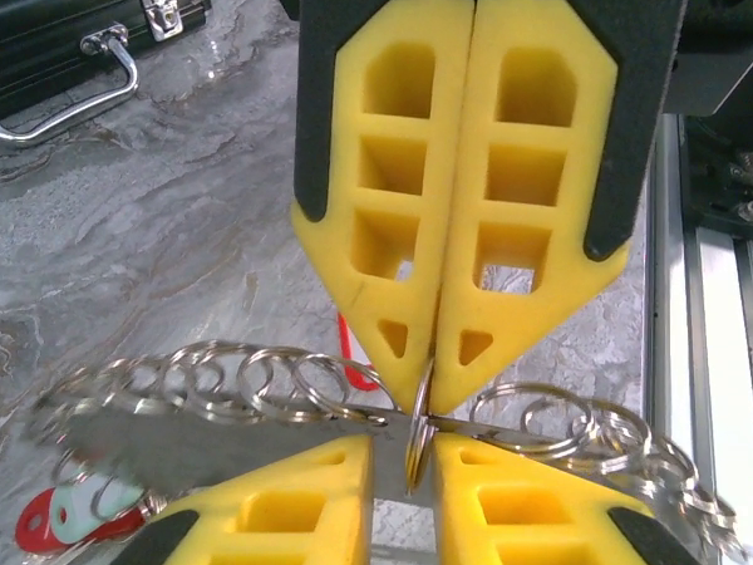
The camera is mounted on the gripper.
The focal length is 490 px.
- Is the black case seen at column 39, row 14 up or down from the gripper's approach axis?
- up
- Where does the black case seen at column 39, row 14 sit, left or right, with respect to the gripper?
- left
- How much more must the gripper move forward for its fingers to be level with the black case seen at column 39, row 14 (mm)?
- 276 millimeters
